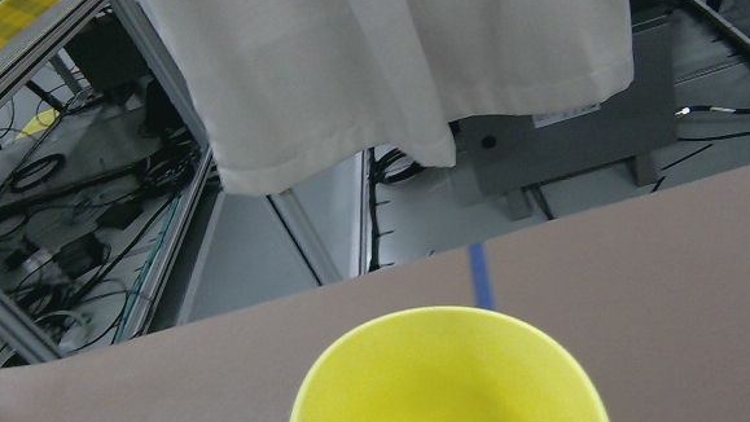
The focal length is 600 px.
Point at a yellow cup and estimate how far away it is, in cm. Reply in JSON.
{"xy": [439, 398], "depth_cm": 18.6}
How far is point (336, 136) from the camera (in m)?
1.03
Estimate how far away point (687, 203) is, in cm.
35.3
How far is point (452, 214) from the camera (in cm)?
157.6
